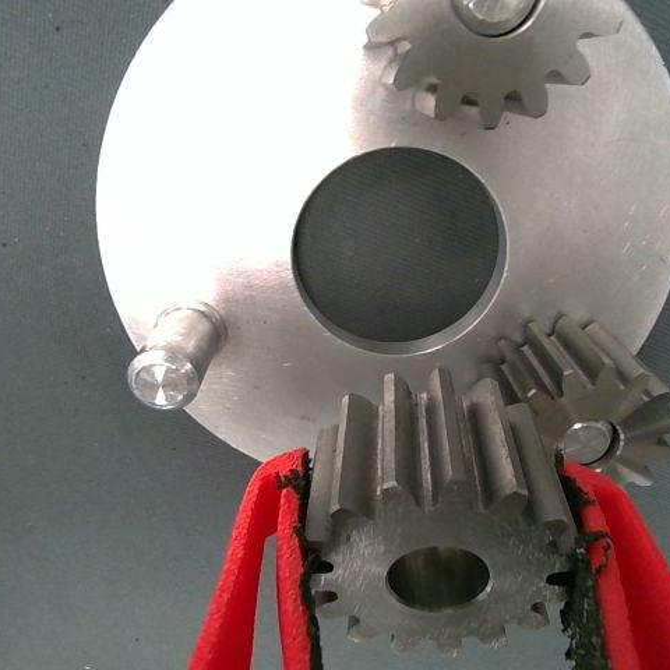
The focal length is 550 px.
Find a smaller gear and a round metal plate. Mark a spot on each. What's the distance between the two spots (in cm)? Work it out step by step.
Smaller gear: pixel (599, 405), depth ~ 11.6 cm
Round metal plate: pixel (240, 105), depth ~ 11.3 cm
Gap in the image plane ~ 9.9 cm
Depth gap = 11.6 - 11.3 = 0.3 cm
Total distance = sqrt(gap in the image plane**2 + depth gap**2) = sqrt(9.9**2 + 0.3**2) = 9.9 cm
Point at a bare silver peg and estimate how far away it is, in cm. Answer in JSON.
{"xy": [165, 376], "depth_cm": 10.9}
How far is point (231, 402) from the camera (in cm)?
14.5
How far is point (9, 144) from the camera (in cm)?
12.0
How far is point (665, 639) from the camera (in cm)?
6.4
